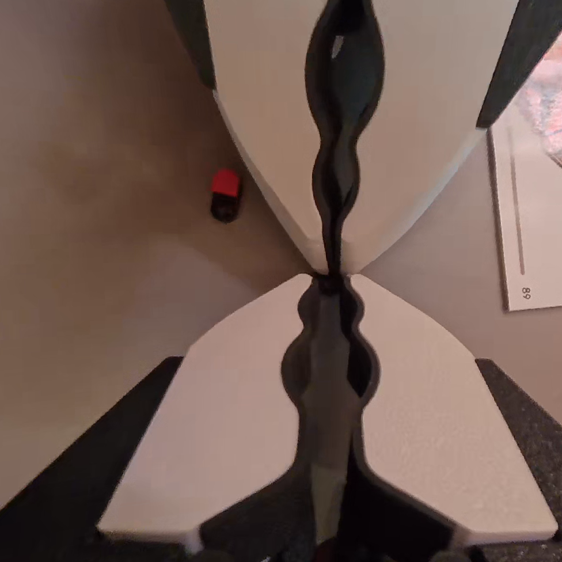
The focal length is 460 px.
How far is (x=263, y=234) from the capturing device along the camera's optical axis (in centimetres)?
15.0

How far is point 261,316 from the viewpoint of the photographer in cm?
10.9

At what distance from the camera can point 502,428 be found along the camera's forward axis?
0.07 metres

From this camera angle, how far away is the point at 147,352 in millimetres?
153

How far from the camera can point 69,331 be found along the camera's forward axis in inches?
6.16

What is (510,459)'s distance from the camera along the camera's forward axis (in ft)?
0.23

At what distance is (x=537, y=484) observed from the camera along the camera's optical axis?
64 millimetres

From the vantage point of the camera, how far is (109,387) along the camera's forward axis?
154mm

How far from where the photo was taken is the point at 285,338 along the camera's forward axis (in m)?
0.10

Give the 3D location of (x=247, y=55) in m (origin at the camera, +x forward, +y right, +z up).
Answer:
(0.101, -0.006, 0.046)
